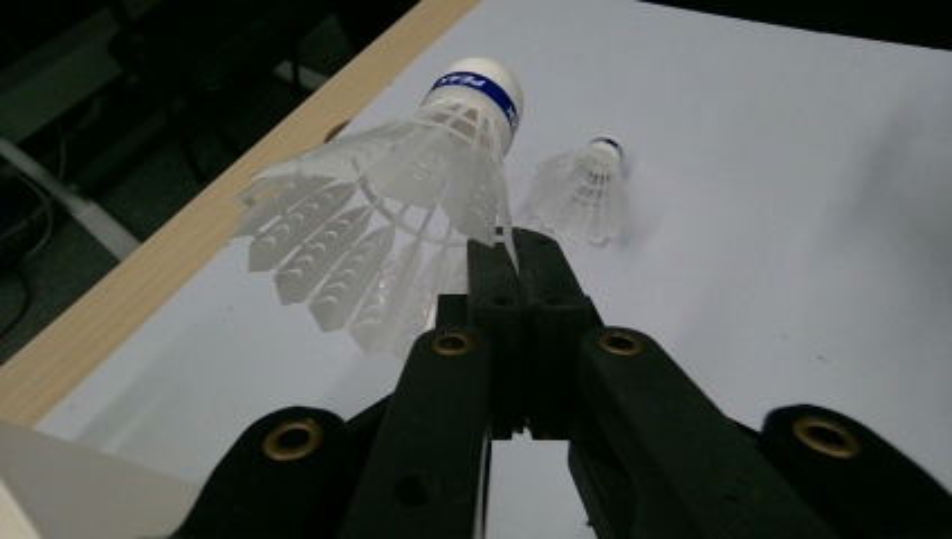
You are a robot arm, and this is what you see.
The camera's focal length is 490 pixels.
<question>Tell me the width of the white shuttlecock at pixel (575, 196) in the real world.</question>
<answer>0.065 m</answer>
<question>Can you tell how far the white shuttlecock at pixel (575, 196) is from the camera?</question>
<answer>0.337 m</answer>
